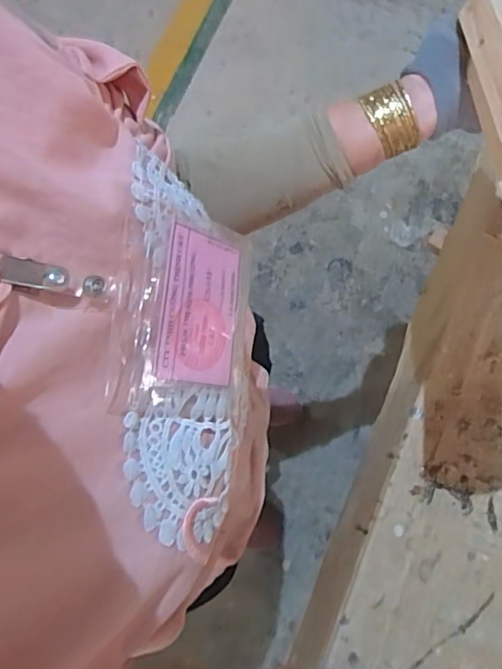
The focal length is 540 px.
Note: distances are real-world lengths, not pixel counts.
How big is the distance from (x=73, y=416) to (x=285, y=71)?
175.8cm

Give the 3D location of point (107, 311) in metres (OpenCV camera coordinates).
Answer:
(-0.062, -0.012, 0.248)

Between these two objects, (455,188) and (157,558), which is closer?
(157,558)

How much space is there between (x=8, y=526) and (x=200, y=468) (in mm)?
89

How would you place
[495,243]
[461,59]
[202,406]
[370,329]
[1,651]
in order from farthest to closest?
1. [370,329]
2. [495,243]
3. [461,59]
4. [202,406]
5. [1,651]

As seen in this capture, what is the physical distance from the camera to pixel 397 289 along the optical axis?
1.437 m

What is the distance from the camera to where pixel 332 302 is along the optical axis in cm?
147.6

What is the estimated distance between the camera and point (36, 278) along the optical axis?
224 millimetres

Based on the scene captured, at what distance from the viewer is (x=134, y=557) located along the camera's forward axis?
0.243 meters

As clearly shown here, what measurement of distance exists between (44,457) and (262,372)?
341 millimetres

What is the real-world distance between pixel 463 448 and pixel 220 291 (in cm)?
36.1

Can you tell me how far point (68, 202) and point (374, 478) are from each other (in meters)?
0.438

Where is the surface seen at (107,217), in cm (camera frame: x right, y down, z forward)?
(-6.4, -5.4, 24.7)

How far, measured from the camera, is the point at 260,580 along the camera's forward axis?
4.367 feet

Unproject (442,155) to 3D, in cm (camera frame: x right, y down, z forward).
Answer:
(57.4, -53.8, 151.2)

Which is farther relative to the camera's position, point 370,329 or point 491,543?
point 370,329

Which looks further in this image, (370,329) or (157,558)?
(370,329)

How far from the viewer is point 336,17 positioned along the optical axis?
1752 mm

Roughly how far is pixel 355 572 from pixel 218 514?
299 millimetres

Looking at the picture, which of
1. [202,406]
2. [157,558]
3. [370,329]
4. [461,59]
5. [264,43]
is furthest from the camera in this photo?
[264,43]

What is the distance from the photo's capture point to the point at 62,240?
0.241m

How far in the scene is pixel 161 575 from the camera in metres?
0.255

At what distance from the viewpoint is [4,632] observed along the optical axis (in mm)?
204
